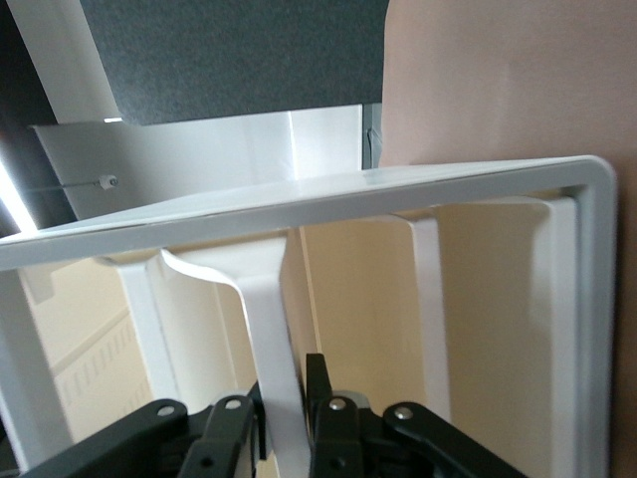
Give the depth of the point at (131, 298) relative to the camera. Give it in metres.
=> 0.173
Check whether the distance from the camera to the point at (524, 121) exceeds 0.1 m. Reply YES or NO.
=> YES.
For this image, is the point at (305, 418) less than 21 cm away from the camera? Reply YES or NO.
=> YES.
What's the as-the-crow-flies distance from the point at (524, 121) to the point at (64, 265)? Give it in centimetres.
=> 29.0
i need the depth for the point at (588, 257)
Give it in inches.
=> 7.2
